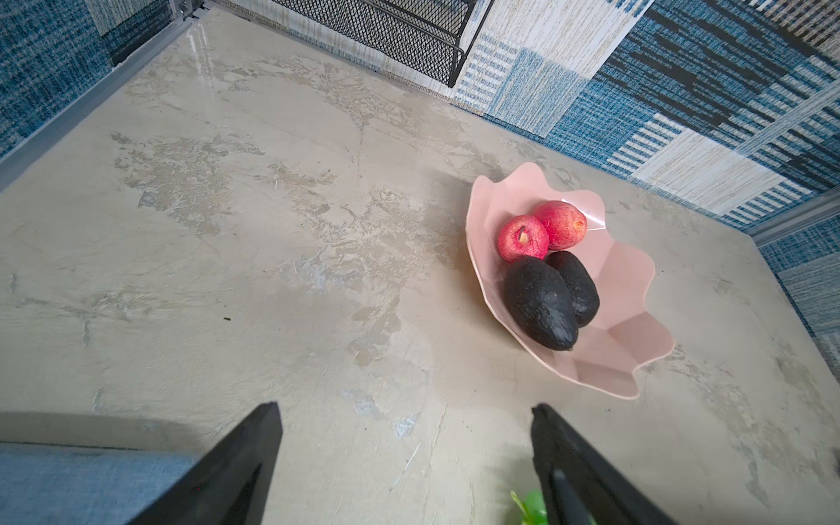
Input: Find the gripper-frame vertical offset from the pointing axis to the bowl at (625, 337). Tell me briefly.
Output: Shift 0.132m down.
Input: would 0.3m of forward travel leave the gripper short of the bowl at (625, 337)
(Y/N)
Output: N
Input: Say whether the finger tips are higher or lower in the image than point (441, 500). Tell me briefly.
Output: The finger tips are higher in the image.
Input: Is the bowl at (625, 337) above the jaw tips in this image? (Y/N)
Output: Y.
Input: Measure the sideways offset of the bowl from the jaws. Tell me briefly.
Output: Something like 0.245m to the right.
